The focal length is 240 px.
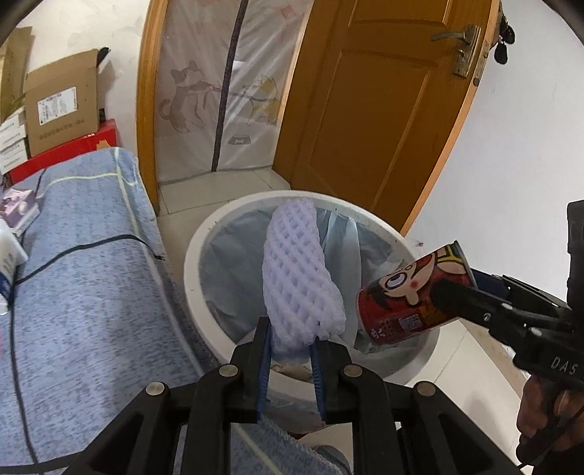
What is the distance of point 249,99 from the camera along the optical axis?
115.8 cm

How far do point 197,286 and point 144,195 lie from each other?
0.657ft

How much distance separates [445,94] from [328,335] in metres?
0.67

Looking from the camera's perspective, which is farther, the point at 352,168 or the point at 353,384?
the point at 352,168

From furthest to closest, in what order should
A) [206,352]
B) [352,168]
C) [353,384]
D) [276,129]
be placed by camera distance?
1. [276,129]
2. [352,168]
3. [206,352]
4. [353,384]

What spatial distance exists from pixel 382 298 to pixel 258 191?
4.023ft

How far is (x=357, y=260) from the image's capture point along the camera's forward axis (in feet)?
1.00

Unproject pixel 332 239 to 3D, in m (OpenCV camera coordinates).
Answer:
(0.052, 0.002, 0.312)

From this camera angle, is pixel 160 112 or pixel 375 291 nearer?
pixel 375 291

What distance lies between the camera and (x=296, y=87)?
1.17 meters

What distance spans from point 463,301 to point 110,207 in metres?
0.32

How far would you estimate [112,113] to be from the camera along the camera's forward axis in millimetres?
589

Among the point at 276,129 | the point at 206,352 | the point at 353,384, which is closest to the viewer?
the point at 353,384

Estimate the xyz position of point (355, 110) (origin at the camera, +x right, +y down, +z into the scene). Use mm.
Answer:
(236, -488, 810)

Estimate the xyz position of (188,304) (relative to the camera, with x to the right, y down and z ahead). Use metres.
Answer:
(-0.071, 0.044, 0.151)

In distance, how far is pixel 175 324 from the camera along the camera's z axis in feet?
0.48

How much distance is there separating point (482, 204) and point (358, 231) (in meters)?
0.83

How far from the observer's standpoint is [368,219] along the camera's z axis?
29.1 cm

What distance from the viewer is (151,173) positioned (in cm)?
84.0

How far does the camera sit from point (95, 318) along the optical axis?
0.387ft

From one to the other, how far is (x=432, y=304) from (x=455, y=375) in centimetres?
90.6

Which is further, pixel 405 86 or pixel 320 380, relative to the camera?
pixel 405 86

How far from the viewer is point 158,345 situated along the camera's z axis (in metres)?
0.12
